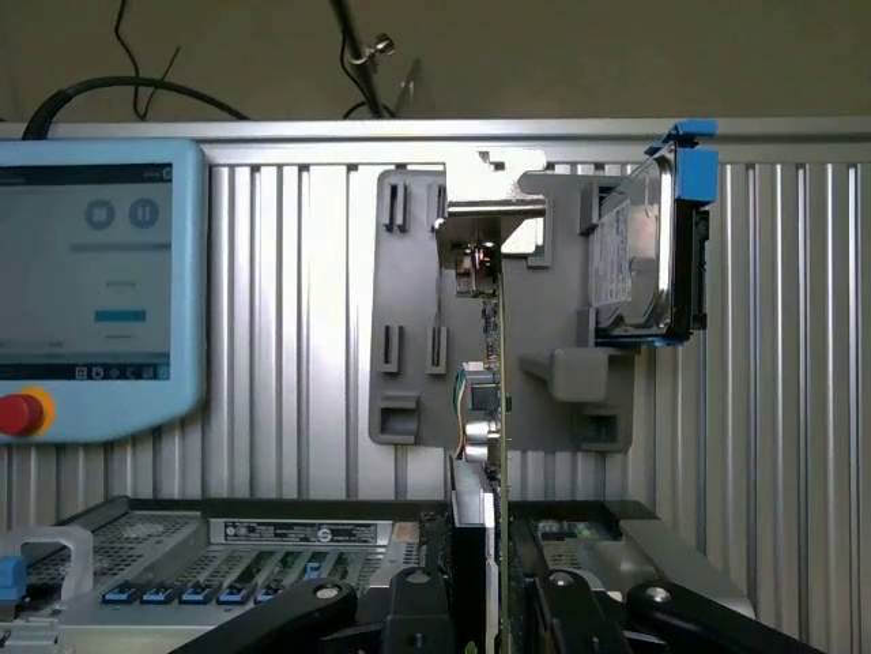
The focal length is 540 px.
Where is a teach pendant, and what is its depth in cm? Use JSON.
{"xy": [95, 286], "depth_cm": 40.2}
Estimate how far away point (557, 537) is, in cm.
37.5
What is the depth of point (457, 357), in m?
0.423
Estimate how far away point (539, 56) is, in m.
1.263
